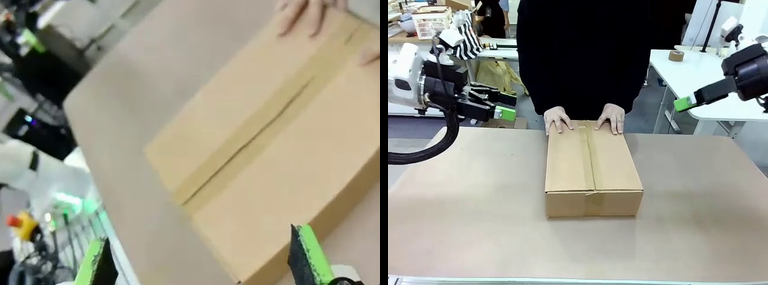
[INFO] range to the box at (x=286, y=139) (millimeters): 372
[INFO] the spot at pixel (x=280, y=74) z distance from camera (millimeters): 415
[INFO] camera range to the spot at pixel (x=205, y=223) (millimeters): 374
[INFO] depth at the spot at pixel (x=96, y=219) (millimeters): 792
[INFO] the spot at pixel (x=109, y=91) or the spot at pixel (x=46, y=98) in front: spot at pixel (x=109, y=91)
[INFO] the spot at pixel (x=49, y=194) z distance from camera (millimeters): 769
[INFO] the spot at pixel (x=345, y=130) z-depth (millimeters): 336
